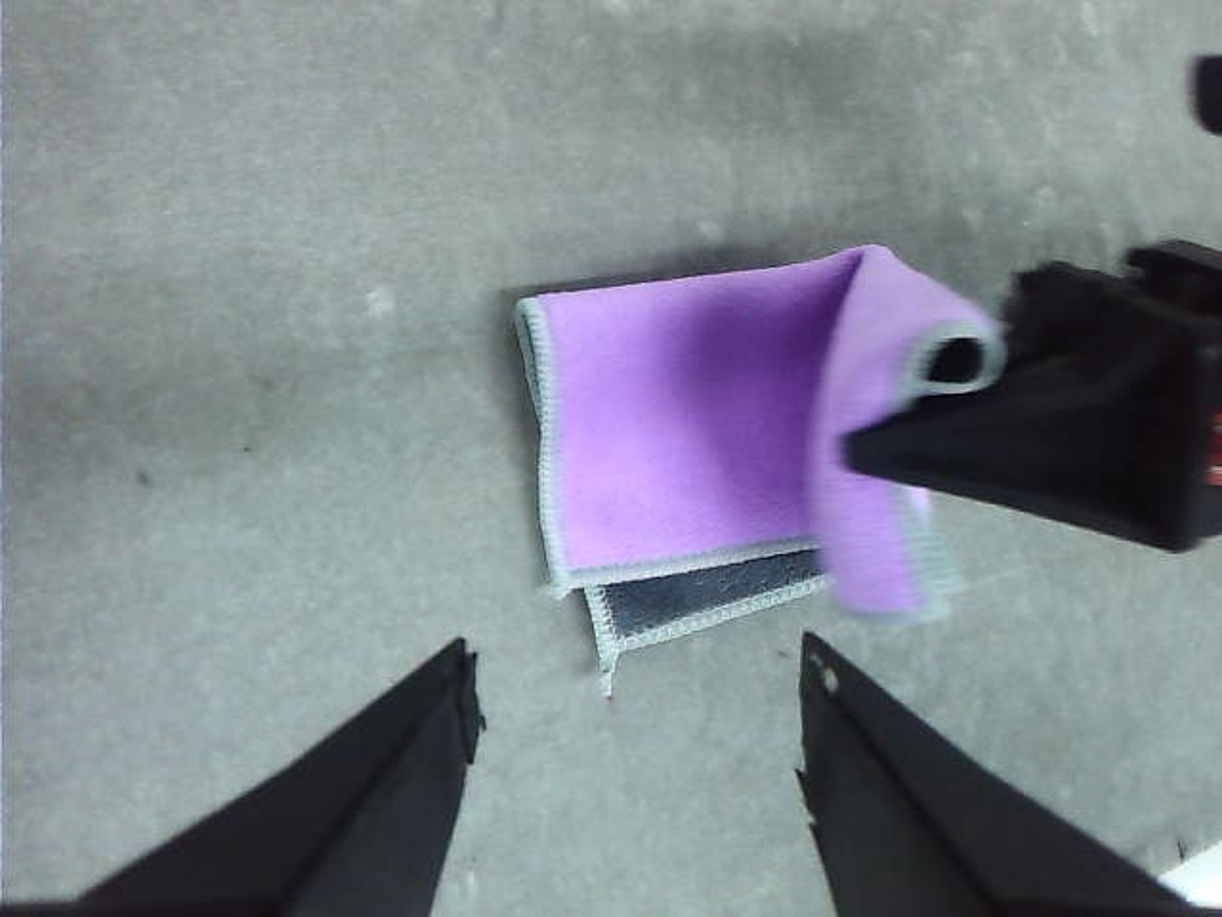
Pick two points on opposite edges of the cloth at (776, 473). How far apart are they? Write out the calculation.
Actual size ~ 12.0 cm
Edges: (747, 271), (794, 598)
Size in pixels = sqrt((794 - 747)**2 + (598 - 271)**2) = 330 px
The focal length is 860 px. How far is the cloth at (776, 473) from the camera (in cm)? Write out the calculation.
Distance from the camera = focal length * actual size / size in pixels = 860 * 12.0 / 330 = 31.3 cm
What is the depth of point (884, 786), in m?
0.089
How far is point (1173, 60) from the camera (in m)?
0.444
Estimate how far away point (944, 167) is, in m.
0.377
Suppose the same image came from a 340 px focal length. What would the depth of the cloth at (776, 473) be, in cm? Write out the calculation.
Distance from the camera = focal length * actual size / size in pixels = 340 * 12.0 / 330 = 12.4 cm
